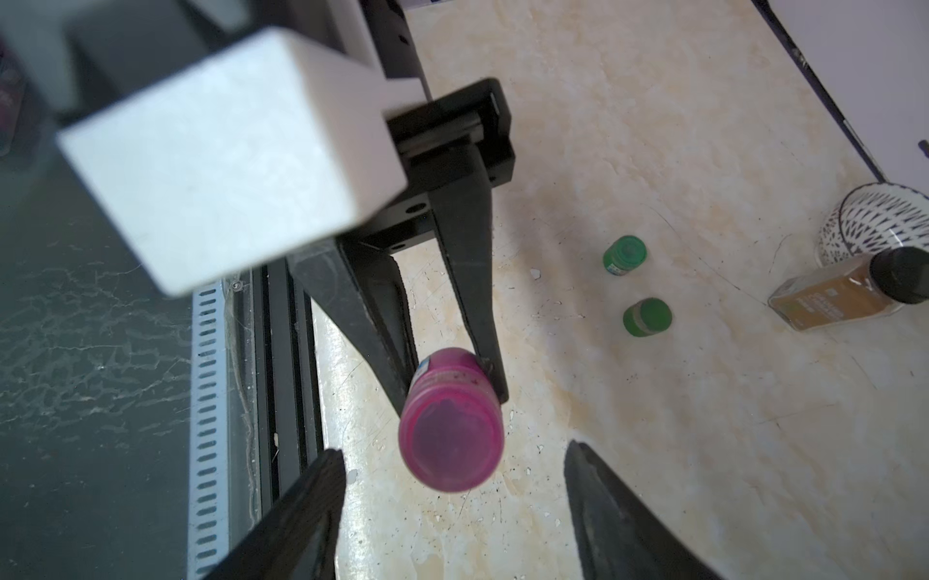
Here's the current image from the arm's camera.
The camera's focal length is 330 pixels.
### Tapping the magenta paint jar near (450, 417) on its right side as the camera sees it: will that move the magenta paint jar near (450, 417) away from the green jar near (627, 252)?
yes

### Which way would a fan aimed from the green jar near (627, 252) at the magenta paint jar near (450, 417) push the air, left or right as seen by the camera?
left

